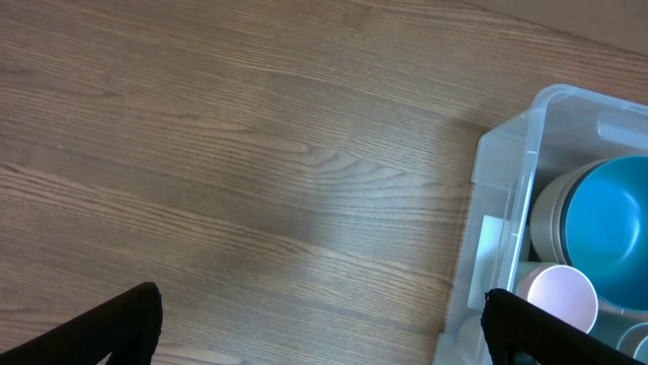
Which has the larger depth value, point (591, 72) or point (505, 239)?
Point (591, 72) is farther.
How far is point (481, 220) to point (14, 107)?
I get 24.6 in.
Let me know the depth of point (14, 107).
Roughly 16.3 in from the viewpoint.
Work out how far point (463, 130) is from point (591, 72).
About 8.3 in.
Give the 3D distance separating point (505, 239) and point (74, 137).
Looks like 20.5 in.
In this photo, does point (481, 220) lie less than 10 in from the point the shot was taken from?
no
